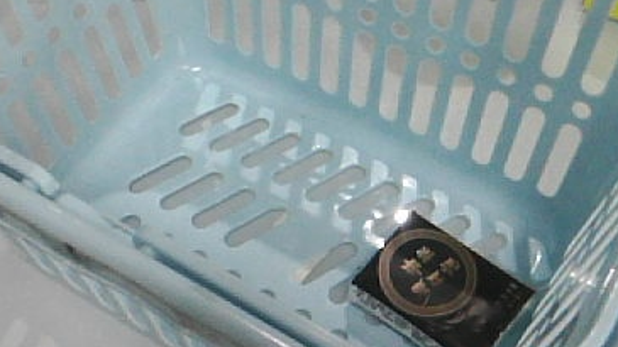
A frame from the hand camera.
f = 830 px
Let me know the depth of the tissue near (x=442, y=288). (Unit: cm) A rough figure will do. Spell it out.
forty centimetres
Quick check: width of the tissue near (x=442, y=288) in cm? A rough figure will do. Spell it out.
seven centimetres
